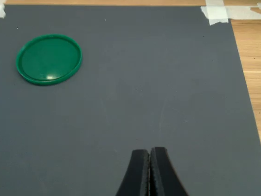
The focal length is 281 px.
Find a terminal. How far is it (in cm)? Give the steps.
Pixel: (49, 59)
Edges: (16, 59), (82, 59)
Size in the image = 82 - 16 = 66 px
Actual size ≈ 8.8 cm
Depth = focal length * actual size / size in the image = 281 * 8.8 / 66 = 37.5 cm
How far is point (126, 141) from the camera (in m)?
0.327
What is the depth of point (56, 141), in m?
0.327
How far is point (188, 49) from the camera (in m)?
0.406
